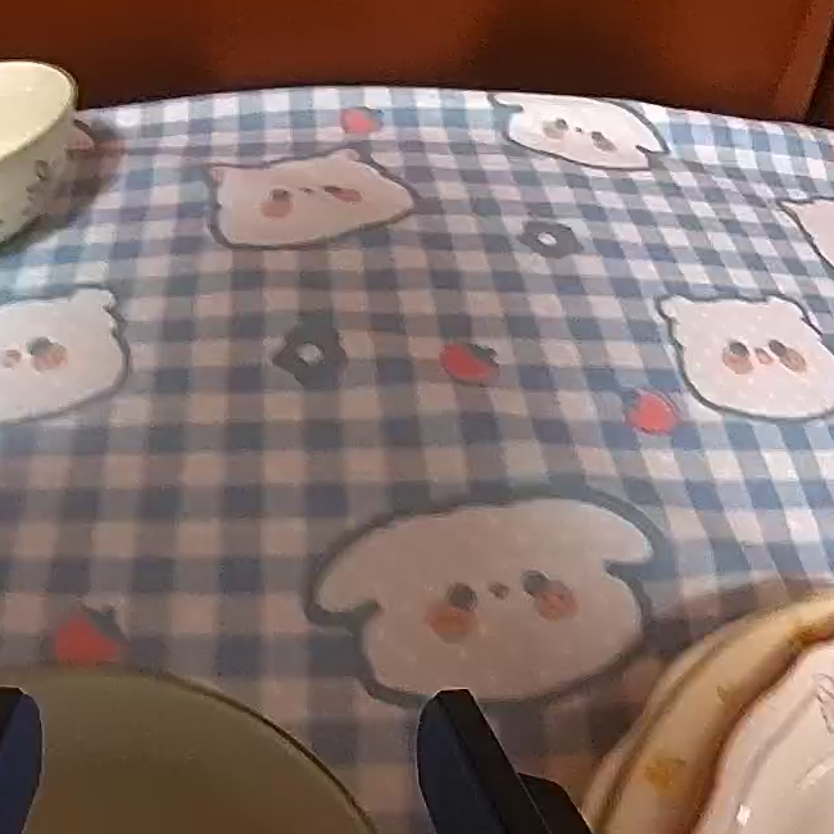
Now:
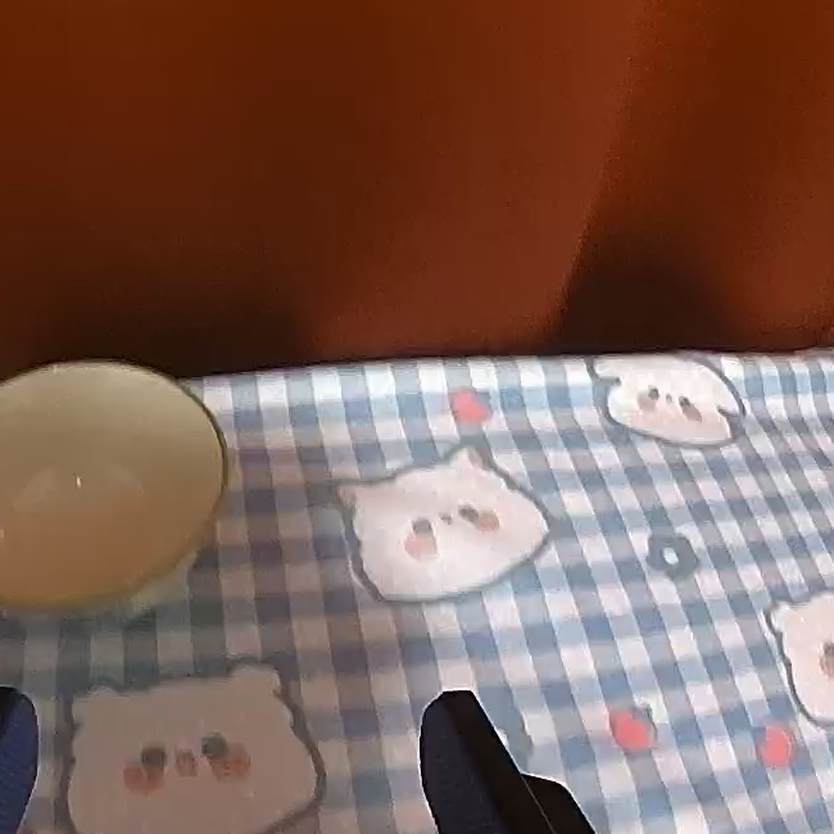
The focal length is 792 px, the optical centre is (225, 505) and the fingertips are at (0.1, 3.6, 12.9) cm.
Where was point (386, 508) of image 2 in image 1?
[252, 183]
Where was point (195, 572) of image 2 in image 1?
[66, 228]
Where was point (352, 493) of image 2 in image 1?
[222, 172]
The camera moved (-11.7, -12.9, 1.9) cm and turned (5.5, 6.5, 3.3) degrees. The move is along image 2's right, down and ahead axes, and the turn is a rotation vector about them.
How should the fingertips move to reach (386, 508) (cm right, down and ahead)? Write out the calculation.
In image 1: (252, 183)
Lens distortion: large, but it has little effect on this depth
Corrected for the turn = (252, 183) rotated by (-5.5, -6.5, -3.3) degrees = (147, 269)
Shift in x = 147 - 386 = -239 px
Pixels from centre = 147 - 225 = -78 px
Depth = (focal length * move right - pixels from centre * move ahead) / shift = (792 * (-11.7) - (-78) * 1.9) / (-239) = (-9266.4 - (-148.2)) / (-239) = -9118.2 / (-239) = 38.2 cm
Right of the camera = (x - centre x) * depth / focal length = (386 - 225) * 38.2 / 792 = 7.8 cm
Down from the camera = (y - centre y) * depth / focal length = (508 - 505) * 38.2 / 792 = 0.1 cm
From the fingertips = (right, down, depth) - fingertips = (7.8, 0.1, 38.2) - (0.1, 3.6, 12.9) = (7.7, -3.5, 25.3) cm
Is that point where the fingertips would close? no
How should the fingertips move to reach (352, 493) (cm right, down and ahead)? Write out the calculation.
In image 1: (222, 172)
Lens distortion: large, but it has little effect on this depth
Corrected for the turn = (222, 172) rotated by (-5.5, -6.5, -3.3) degrees = (117, 259)
Shift in x = 117 - 352 = -235 px
Pixels from centre = 117 - 225 = -108 px
Depth = (focal length * move right - pixels from centre * move ahead) / shift = (792 * (-11.7) - (-108) * 1.9) / (-235) = (-9266.4 - (-205.2)) / (-235) = -9061.2 / (-235) = 38.6 cm
Right of the camera = (x - centre x) * depth / focal length = (352 - 225) * 38.6 / 792 = 6.2 cm
Down from the camera = (y - centre y) * depth / focal length = (493 - 505) * 38.6 / 792 = -0.6 cm
From the fingertips = (right, down, depth) - fingertips = (6.2, -0.6, 38.6) - (0.1, 3.6, 12.9) = (6.1, -4.2, 25.7) cm
Is that point where the fingertips would close? no
